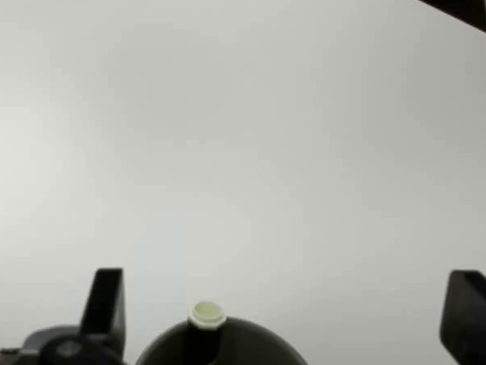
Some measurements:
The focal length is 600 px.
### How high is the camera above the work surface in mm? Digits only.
357

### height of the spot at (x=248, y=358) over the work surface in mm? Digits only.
110

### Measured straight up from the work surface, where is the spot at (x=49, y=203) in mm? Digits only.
0

